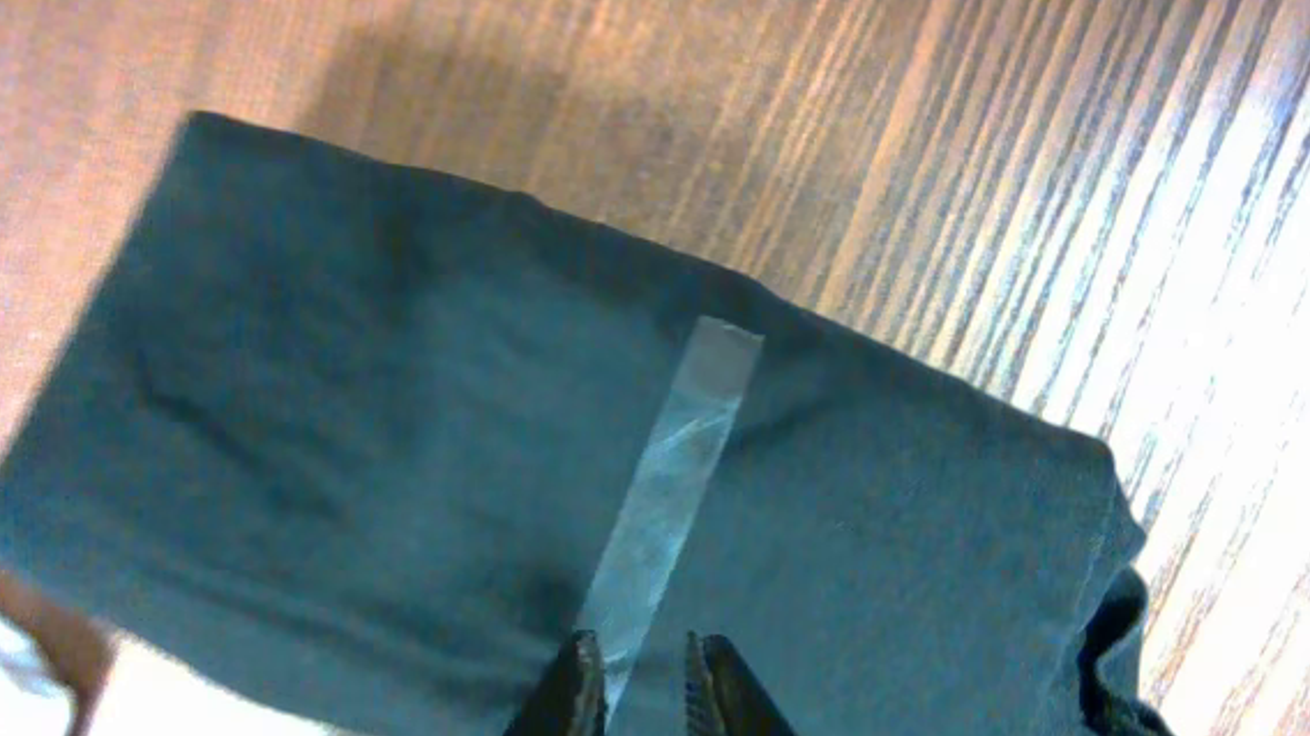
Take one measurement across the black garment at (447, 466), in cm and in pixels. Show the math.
True size ≈ 20.9 cm
Opposite edges: (69, 345), (1132, 686)
Apparent size = sqrt((1132 - 69)^2 + (686 - 345)^2) = 1116 px
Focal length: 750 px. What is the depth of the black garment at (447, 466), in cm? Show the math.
Distance = focal length * true size / apparent size = 750 * 20.9 / 1116 = 14.0 cm
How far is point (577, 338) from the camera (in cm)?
13.3
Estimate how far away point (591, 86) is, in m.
0.18
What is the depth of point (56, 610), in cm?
21.3
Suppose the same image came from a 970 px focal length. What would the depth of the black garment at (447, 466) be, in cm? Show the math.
Distance = focal length * true size / apparent size = 970 * 20.9 / 1116 = 18.2 cm
